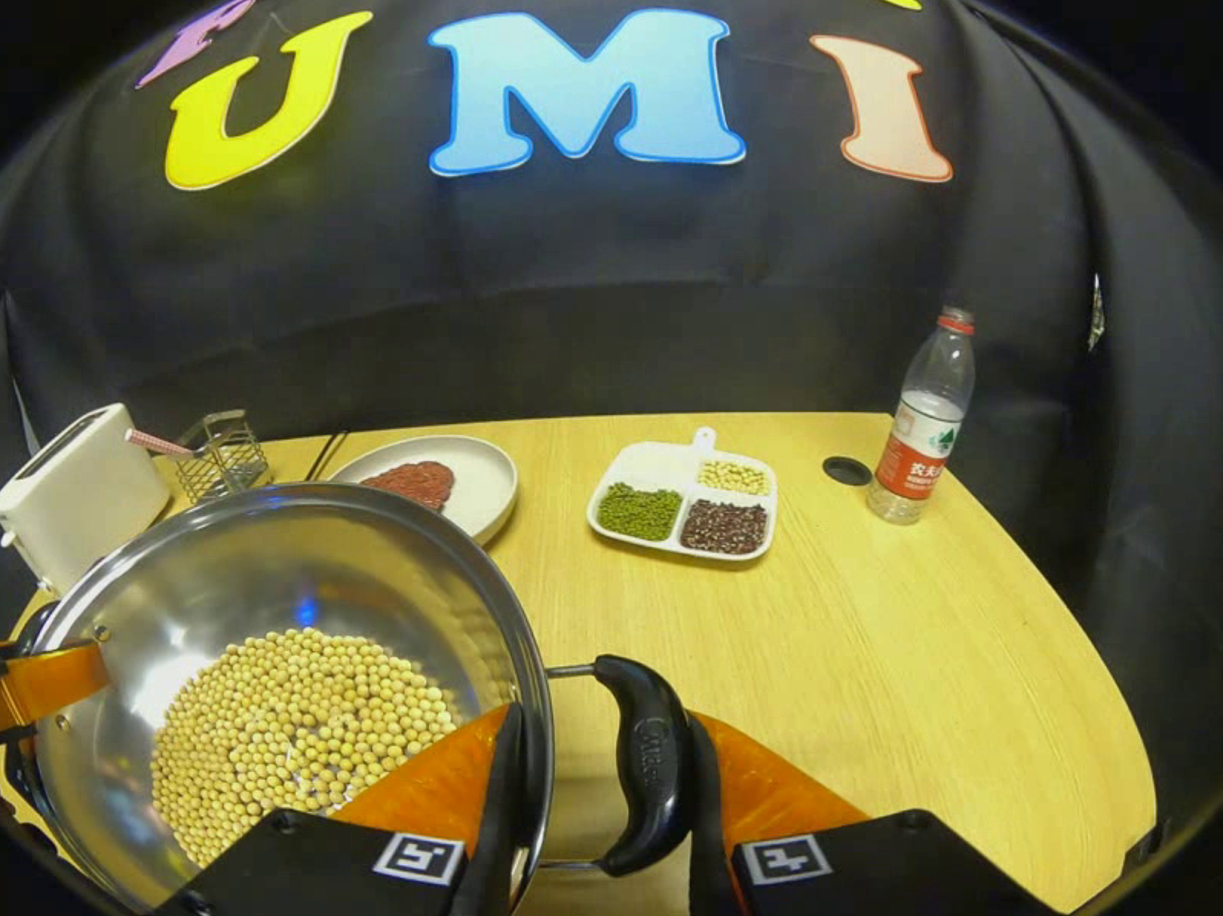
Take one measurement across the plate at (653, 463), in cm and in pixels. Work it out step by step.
True size ≈ 16.6 cm
Opposite edges: (604, 473), (777, 506)
Apparent size = √((777 − 604)² + (506 − 473)²) = 176 px
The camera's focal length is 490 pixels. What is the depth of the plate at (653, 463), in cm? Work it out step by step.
Distance = focal length × true size / apparent size = 490 × 16.6 / 176 = 46.2 cm
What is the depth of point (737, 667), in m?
0.303
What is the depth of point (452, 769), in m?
0.101
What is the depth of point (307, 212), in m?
0.409
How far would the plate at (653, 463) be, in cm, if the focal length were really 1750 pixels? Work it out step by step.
Distance = focal length × true size / apparent size = 1750 × 16.6 / 176 = 165.1 cm
